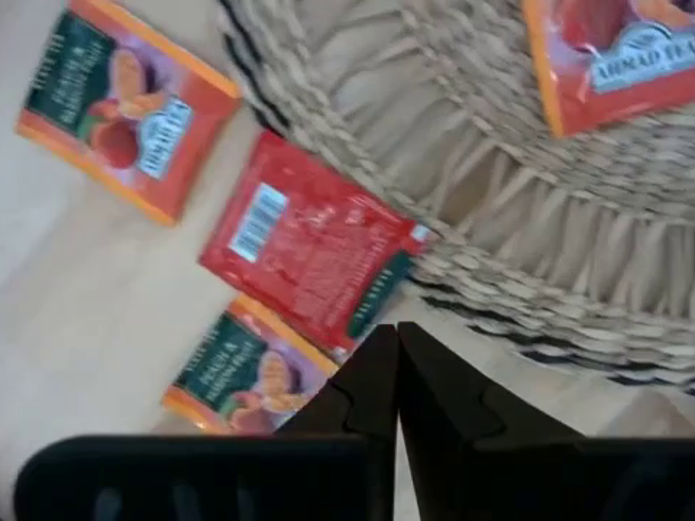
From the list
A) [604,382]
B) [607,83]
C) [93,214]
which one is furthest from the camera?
[93,214]

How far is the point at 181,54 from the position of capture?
0.179m

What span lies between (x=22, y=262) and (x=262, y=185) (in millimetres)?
119

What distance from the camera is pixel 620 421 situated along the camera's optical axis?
182 mm

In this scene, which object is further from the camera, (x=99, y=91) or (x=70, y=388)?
(x=70, y=388)

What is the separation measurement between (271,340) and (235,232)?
0.048m

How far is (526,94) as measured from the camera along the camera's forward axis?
0.160 m

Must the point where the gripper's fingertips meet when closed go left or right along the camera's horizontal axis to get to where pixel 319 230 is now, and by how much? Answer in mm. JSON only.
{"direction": "left", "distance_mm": 23}

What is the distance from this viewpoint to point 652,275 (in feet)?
0.552

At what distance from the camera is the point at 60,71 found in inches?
7.41

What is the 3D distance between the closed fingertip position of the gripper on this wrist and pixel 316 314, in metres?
0.085

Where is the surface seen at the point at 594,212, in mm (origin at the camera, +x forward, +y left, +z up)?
(167, -89, 18)

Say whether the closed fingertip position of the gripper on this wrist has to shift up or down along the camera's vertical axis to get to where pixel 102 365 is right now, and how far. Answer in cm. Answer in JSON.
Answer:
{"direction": "down", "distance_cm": 2.8}

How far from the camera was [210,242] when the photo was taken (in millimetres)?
193

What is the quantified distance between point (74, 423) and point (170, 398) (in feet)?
0.178

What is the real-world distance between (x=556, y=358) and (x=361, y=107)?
0.397 feet

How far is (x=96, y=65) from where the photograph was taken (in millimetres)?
185

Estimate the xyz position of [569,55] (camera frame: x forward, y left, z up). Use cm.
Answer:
(15.4, -7.4, 6.8)

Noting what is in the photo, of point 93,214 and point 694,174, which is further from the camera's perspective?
point 93,214

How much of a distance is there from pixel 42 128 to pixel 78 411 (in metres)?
0.129

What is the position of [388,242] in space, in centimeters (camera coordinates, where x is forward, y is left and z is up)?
(17.9, -1.6, 0.7)

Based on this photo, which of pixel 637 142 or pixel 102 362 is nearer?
pixel 637 142

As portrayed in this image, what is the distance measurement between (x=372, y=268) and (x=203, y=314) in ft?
0.252

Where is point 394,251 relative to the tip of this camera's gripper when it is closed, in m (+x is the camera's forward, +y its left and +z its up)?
(0.070, -0.006, 0.024)

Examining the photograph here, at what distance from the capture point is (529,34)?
15.5 cm

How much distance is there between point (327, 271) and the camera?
0.608 feet

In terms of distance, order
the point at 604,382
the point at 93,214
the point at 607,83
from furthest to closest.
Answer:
the point at 93,214 → the point at 604,382 → the point at 607,83
